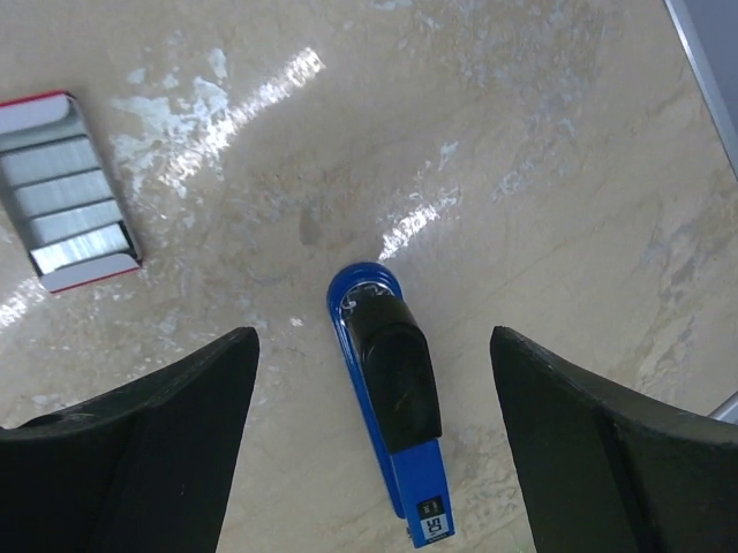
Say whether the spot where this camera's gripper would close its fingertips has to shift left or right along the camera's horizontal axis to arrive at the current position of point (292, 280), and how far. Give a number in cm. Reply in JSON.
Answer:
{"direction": "left", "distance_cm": 4.0}

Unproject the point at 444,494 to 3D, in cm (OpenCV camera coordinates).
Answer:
(3.2, 10.3, 21.9)

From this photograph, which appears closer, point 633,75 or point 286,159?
point 286,159

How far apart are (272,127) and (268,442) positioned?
0.158 m

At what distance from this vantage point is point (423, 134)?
214mm

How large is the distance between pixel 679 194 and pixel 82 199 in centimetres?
30.1

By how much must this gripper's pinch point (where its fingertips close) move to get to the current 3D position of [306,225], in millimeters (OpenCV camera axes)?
(-32, -45, 63)

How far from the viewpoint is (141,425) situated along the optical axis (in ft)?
0.256

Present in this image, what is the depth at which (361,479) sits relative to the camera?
0.844ft

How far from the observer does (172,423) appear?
89mm

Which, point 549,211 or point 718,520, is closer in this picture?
point 718,520

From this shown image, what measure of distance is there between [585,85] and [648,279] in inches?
4.67

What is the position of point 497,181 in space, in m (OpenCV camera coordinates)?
(0.060, -0.051, 0.228)

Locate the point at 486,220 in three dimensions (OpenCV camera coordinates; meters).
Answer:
(0.055, -0.032, 0.232)

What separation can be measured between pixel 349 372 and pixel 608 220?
0.537ft

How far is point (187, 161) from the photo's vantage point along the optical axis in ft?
0.637

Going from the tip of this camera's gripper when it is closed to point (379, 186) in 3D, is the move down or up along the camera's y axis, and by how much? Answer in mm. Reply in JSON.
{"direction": "up", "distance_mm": 64}

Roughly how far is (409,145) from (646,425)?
17.2 centimetres

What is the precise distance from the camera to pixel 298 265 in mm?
217

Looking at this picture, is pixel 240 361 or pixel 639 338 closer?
pixel 240 361

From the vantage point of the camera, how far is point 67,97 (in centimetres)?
17.0

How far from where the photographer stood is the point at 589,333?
0.873 feet

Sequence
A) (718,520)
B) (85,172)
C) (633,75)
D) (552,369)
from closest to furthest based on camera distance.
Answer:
(718,520) → (552,369) → (85,172) → (633,75)

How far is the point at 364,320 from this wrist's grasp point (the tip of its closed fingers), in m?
0.035

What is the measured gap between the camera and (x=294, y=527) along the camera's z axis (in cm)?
25.6

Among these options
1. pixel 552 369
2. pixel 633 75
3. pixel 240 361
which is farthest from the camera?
pixel 633 75

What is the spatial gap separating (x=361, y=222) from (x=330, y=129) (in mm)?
45
